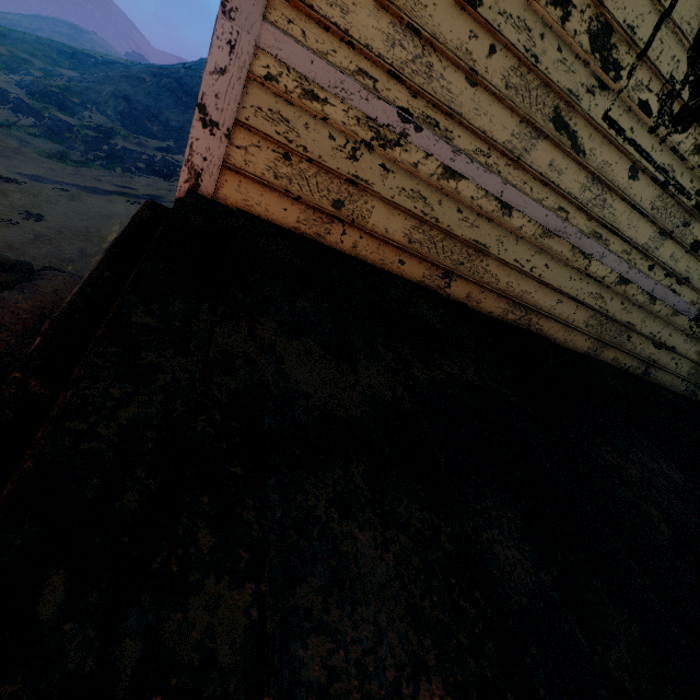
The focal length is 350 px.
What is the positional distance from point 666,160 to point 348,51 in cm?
251

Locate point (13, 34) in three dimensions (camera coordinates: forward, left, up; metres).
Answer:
(40.50, 38.92, 36.51)

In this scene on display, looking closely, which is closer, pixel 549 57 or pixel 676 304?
pixel 549 57

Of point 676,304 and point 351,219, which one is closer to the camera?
point 351,219

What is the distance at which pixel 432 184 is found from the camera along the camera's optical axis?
2.19 m

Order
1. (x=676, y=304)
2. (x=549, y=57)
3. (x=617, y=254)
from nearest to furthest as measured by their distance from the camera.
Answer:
(x=549, y=57), (x=617, y=254), (x=676, y=304)

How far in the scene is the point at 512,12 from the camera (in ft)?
6.19

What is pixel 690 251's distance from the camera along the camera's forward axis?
310 centimetres

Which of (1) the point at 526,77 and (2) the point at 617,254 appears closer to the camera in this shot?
(1) the point at 526,77

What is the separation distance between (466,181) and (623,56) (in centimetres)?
120

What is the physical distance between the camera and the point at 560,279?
9.29 feet

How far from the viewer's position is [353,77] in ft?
5.96

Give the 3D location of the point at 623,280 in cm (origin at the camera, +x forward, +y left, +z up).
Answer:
(304, -238, 60)

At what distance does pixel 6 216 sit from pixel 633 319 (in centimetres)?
1581

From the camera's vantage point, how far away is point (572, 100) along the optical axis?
7.17ft

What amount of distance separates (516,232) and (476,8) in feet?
4.20

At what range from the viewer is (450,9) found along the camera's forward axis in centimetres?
181

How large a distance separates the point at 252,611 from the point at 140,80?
146 feet

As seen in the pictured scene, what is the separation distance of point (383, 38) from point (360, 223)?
0.90 m

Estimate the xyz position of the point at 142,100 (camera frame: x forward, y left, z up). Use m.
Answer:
(31.12, 18.43, 22.23)

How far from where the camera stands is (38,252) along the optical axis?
9805mm

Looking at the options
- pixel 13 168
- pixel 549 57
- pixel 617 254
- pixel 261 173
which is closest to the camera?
pixel 261 173

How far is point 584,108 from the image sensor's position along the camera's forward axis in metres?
2.23
